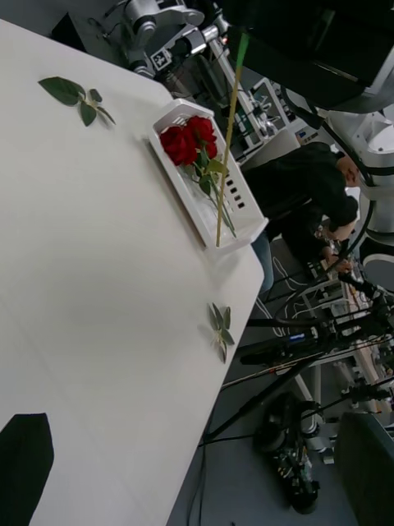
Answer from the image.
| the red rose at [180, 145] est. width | 7.0cm. |
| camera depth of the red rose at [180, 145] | 71.3cm. |
